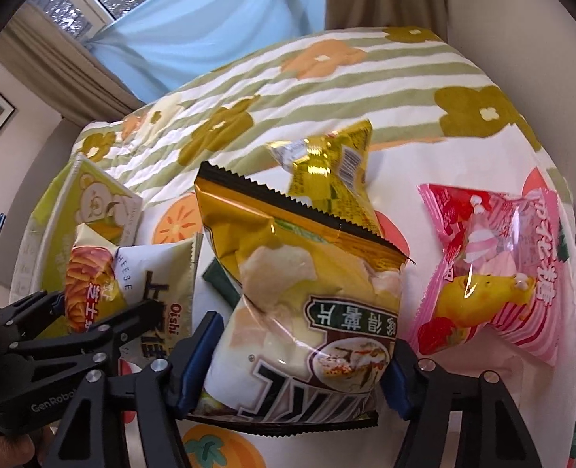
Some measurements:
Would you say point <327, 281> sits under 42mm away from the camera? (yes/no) no
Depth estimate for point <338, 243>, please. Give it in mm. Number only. 88
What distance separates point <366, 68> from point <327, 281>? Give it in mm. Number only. 729
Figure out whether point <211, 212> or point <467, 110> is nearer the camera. point <211, 212>
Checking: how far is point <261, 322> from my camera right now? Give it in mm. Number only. 72
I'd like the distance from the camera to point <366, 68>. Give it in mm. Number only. 560
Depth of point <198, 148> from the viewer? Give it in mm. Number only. 632
